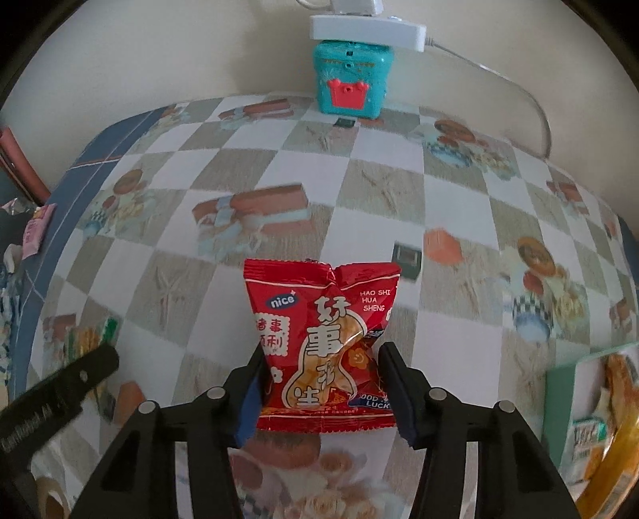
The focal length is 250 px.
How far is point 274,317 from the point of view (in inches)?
3.64

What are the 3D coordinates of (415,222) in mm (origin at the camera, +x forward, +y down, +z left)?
(163, -42, -65)

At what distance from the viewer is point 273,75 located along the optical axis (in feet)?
0.789

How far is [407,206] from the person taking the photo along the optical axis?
6.66 inches

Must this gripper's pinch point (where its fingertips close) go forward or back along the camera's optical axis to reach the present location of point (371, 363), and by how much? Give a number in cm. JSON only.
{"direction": "back", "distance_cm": 2.9}

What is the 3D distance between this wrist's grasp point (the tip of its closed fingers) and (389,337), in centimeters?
3.6

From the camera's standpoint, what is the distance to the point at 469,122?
0.752ft

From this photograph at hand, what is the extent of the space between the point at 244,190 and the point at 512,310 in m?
0.222

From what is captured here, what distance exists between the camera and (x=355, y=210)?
168mm

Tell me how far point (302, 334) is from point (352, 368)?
0.025m

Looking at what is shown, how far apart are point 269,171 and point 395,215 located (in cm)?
10.8

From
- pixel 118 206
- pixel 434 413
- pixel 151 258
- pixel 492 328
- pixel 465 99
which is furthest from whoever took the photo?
pixel 465 99

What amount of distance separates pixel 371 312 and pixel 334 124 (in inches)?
8.42

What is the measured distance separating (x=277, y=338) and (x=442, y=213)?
152mm

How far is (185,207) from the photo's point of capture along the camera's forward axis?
17.5 cm

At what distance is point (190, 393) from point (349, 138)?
0.244 metres

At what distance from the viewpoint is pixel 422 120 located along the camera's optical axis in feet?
0.741

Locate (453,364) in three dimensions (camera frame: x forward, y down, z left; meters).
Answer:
(0.124, 0.049, -0.076)

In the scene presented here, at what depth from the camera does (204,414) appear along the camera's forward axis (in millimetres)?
62

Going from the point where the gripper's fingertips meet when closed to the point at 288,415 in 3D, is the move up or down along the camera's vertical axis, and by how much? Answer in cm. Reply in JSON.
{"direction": "down", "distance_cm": 2.0}

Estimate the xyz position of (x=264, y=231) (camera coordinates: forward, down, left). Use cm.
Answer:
(16.2, -3.4, 4.0)

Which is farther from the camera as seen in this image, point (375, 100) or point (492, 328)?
point (375, 100)

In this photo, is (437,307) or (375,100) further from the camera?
(375,100)

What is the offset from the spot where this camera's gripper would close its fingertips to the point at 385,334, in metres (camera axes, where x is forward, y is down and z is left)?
(0.003, -0.007, -0.033)

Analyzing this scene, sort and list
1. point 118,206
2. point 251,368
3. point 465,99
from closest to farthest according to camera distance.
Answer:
point 251,368
point 118,206
point 465,99

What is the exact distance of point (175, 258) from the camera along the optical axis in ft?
0.510

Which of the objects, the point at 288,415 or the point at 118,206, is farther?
the point at 118,206
